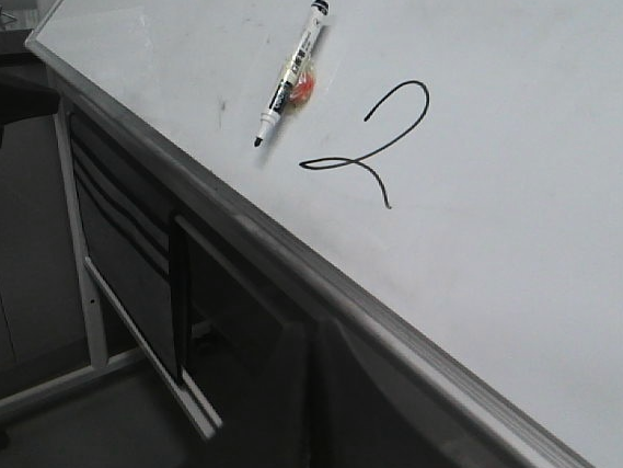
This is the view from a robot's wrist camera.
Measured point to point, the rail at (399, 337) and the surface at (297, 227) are 4.6 inches apart.
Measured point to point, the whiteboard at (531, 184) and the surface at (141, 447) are 43.7 inches apart.
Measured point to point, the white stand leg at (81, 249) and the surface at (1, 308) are 8.3 inches apart.
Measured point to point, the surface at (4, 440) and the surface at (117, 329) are 12.4 inches apart.
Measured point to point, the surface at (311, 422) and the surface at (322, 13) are 16.2 inches apart.
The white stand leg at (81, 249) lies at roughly 41.4 inches from the camera.
